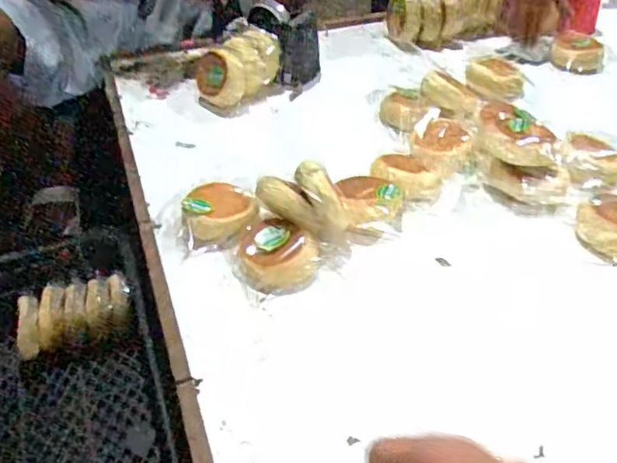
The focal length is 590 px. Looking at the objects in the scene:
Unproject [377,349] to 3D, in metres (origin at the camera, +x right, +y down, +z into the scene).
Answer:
(0.072, 0.124, 0.614)

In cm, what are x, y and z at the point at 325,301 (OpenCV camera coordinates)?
(1.9, 7.8, 64.8)

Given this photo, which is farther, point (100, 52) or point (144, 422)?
point (100, 52)

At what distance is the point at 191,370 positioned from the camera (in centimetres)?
57.3

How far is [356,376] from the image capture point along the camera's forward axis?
59.4cm

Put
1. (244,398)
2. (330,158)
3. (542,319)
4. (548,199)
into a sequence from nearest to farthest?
(244,398) < (542,319) < (548,199) < (330,158)

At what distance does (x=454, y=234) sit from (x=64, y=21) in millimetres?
758

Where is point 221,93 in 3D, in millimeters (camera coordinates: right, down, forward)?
(-137, -216, 915)

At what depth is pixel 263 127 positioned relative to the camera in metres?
0.90

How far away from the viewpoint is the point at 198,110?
93.8 centimetres

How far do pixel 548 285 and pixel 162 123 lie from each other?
60.1 centimetres

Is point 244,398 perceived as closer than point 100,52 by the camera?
Yes

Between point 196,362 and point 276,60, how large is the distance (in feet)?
1.83

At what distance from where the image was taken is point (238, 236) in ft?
2.24

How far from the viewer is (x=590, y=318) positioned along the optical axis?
0.64 m

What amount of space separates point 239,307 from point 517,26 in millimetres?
776

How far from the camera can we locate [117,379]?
2.982 ft

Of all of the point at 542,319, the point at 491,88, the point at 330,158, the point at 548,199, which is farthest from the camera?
the point at 491,88

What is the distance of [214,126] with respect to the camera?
906mm

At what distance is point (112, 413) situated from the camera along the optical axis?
2.893 ft

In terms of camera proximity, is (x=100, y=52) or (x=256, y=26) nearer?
(x=256, y=26)

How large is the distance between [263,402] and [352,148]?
407 mm

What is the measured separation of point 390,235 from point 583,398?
0.904 ft
